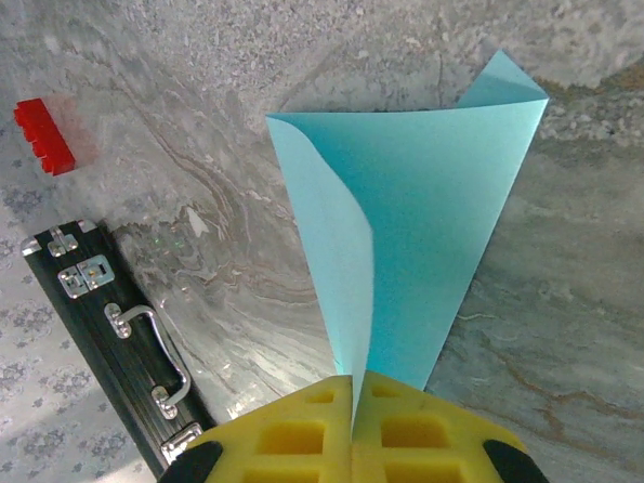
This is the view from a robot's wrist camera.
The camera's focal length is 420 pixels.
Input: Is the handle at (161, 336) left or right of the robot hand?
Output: left
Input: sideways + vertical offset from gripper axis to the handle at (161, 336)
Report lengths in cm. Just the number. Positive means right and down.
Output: -18.7, 20.1
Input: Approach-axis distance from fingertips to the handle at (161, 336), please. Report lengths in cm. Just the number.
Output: 27.1
